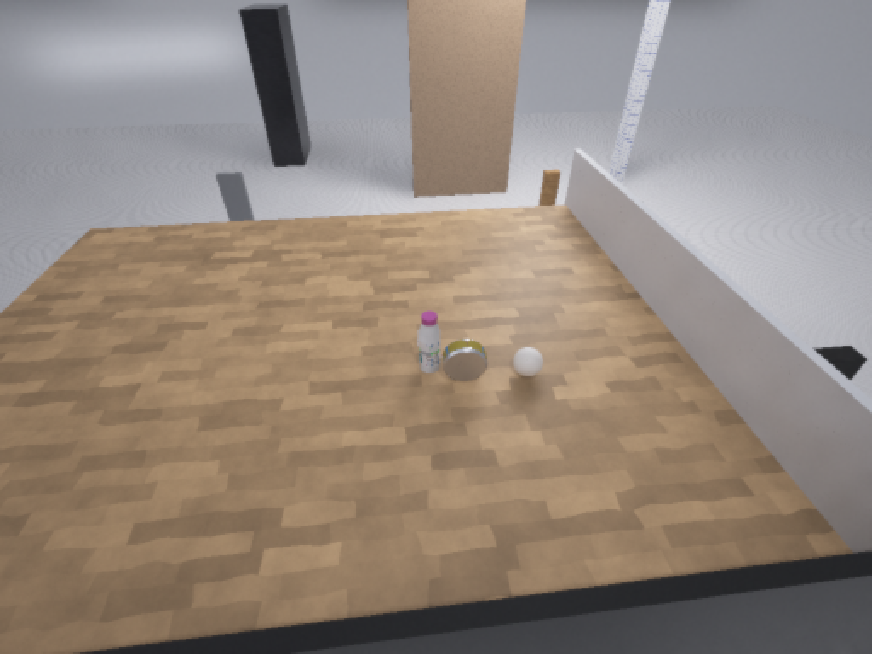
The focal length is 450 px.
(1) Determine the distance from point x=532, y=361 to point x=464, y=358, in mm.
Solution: Around 131 mm
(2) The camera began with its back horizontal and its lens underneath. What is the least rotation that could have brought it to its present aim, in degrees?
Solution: Around 51°
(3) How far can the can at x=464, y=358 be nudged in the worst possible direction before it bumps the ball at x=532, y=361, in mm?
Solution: Around 55 mm
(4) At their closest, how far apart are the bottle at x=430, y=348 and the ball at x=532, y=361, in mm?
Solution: Around 144 mm
